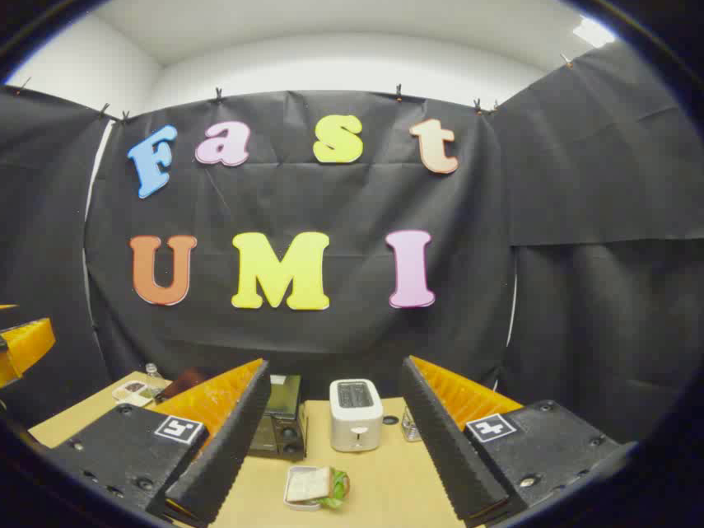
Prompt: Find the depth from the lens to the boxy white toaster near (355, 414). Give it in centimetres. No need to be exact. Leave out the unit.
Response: 51

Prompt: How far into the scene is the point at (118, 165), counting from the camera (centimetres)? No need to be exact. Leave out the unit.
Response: 68

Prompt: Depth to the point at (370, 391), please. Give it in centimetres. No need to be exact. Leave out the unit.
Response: 63

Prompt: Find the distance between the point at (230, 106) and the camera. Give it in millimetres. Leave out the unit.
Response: 860

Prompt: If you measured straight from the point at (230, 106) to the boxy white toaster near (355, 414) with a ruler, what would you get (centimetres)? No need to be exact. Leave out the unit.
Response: 133

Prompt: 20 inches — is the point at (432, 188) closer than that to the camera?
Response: No

